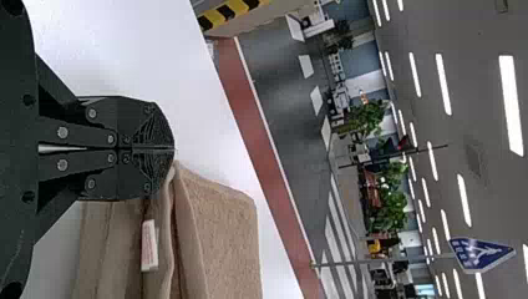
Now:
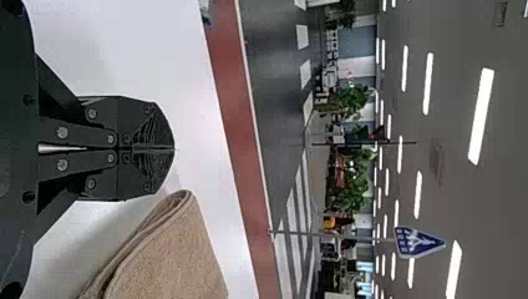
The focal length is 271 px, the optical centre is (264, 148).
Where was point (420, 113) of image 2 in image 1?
[443, 115]
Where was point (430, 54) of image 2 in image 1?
[437, 55]
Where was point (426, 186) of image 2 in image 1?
[471, 188]
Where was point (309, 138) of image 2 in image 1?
[334, 162]
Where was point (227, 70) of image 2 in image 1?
[241, 110]
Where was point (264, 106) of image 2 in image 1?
[283, 138]
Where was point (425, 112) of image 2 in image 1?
[448, 112]
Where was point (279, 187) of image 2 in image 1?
[314, 217]
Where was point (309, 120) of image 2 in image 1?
[330, 143]
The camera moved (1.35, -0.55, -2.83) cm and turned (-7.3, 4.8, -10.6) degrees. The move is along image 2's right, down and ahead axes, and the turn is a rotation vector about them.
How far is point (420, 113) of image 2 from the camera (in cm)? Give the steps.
In image 1: (443, 115)
Lens distortion: small
With the camera's turn undone = (443, 115) rotated by (7.3, -4.8, 10.6) degrees = (421, 113)
Disparity in x = 421 − 420 = 1 px, too small to triangulate
Depth ≈ 623.4 cm
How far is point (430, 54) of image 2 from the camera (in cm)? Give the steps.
In image 1: (437, 55)
Lens distortion: small
With the camera's turn undone = (437, 55) rotated by (7.3, -4.8, 10.6) degrees = (430, 53)
Disparity in y = 53 − 54 = -1 px, too small to triangulate
Depth ≈ 541.5 cm
